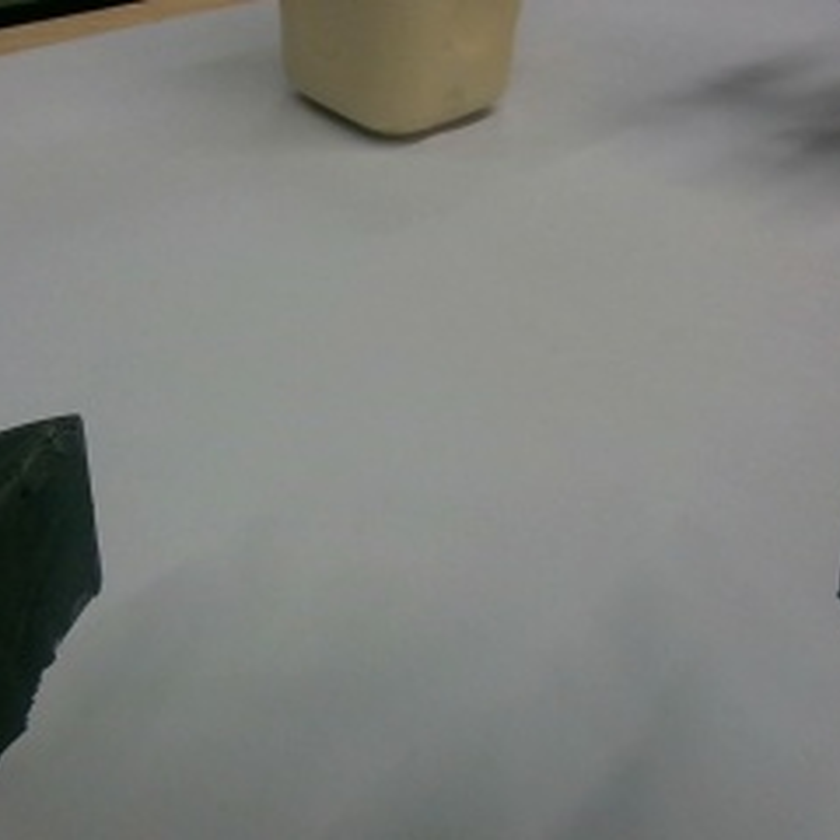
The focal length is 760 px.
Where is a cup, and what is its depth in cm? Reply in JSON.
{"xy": [404, 57], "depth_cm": 29.5}
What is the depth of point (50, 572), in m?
0.078
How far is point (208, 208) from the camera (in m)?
0.279
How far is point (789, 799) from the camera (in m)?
0.141
